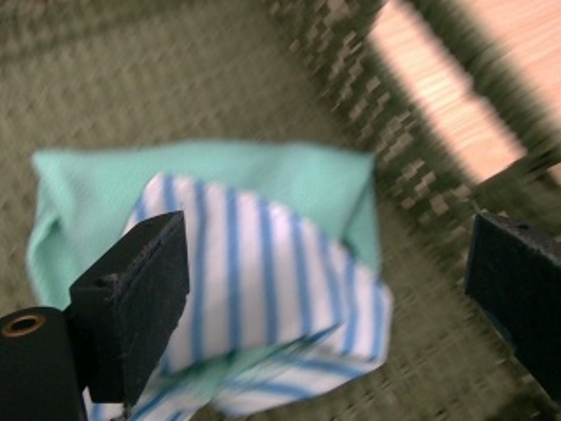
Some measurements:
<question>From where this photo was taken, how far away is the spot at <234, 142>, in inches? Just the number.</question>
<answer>8.7</answer>
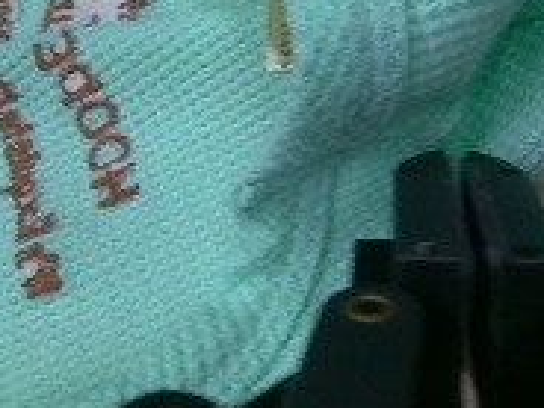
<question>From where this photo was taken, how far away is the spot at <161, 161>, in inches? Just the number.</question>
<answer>4.5</answer>
